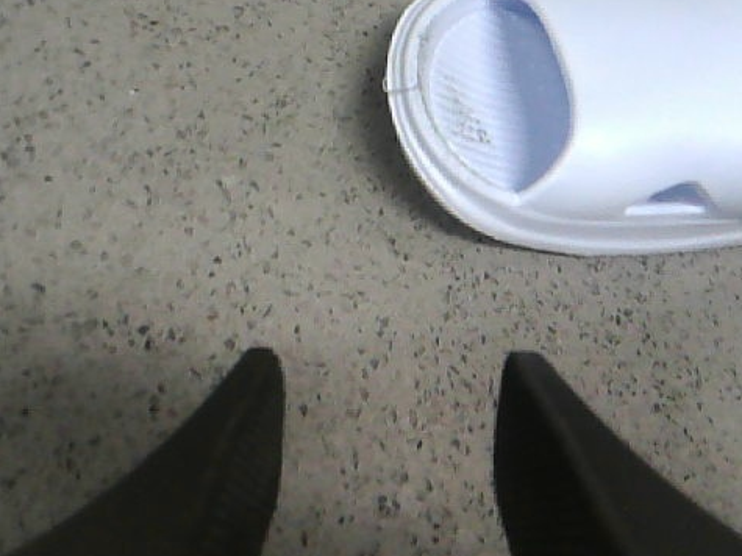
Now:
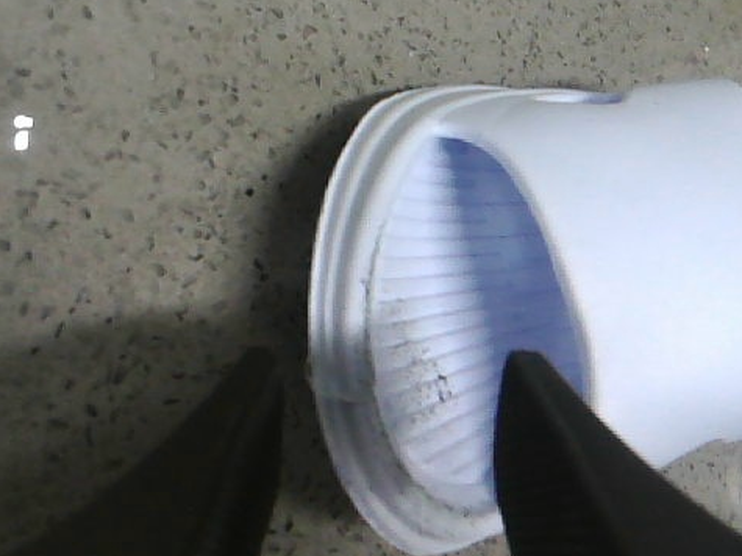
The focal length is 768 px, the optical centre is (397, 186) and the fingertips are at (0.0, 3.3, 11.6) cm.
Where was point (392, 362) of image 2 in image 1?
[443, 101]
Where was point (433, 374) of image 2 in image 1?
[476, 126]
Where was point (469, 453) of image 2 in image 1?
[502, 174]
